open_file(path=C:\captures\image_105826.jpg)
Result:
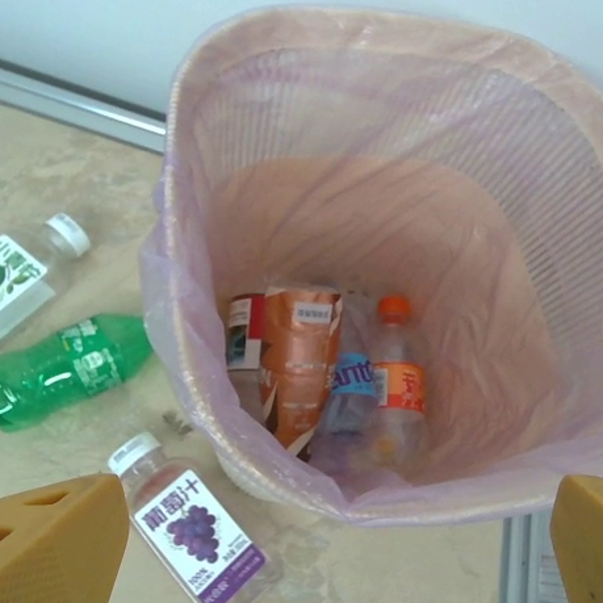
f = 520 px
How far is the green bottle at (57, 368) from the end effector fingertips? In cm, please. 37.0 centimeters
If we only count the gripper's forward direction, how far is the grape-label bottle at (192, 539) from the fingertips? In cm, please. 19.9 centimeters
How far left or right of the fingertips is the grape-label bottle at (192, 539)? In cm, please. left by 11.1 centimeters
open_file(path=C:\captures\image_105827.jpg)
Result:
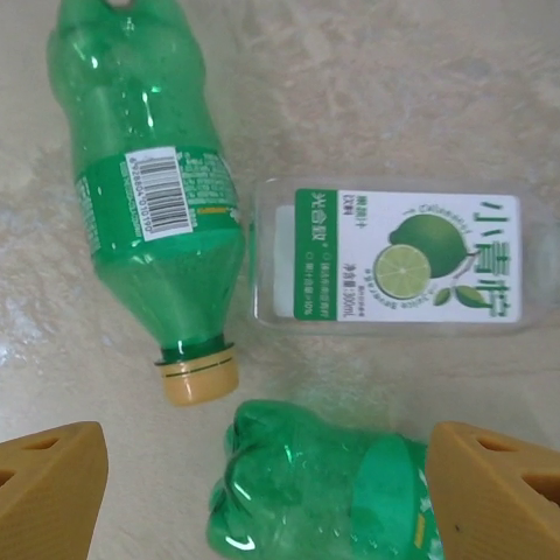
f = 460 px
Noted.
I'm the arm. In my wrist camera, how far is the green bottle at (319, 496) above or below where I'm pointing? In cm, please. down by 7.2 centimeters
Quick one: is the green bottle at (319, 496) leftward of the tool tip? no
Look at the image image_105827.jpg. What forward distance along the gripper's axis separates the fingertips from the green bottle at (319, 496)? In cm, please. 4.3 centimeters
